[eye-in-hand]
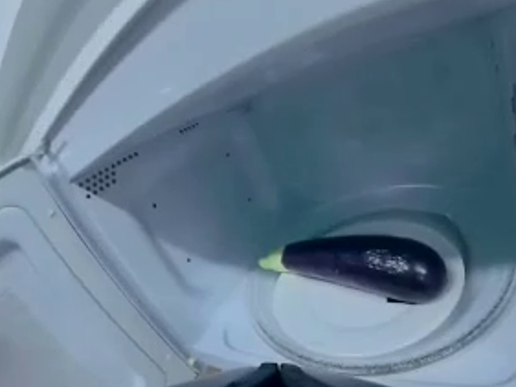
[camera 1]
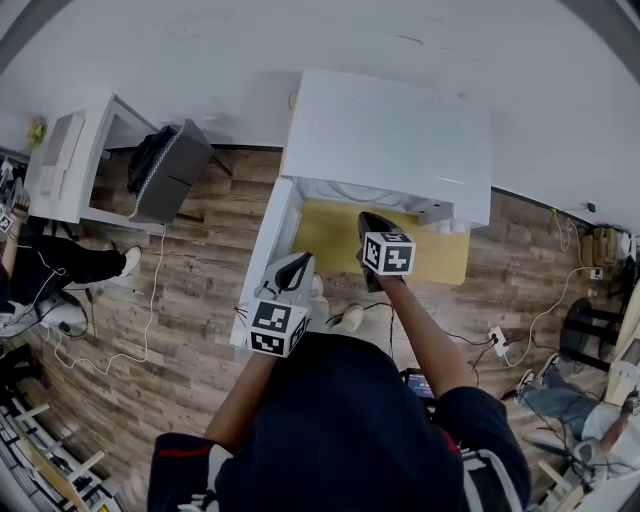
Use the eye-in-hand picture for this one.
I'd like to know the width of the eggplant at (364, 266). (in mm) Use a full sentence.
A gripper closing on the eggplant at (364, 266) needs an opening of about 41 millimeters.

